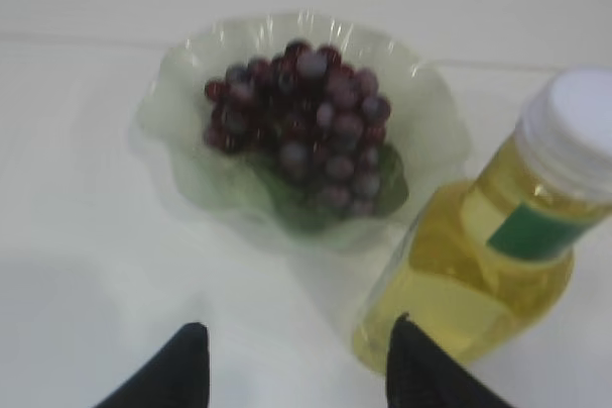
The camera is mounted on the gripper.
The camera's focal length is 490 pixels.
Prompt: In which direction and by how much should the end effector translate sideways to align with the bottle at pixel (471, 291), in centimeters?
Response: 6.6cm to the right

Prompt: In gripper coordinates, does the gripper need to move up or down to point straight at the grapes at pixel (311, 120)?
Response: Up

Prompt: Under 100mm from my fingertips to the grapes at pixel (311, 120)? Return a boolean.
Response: False

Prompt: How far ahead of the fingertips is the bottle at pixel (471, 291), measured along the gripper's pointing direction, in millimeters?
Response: 67mm

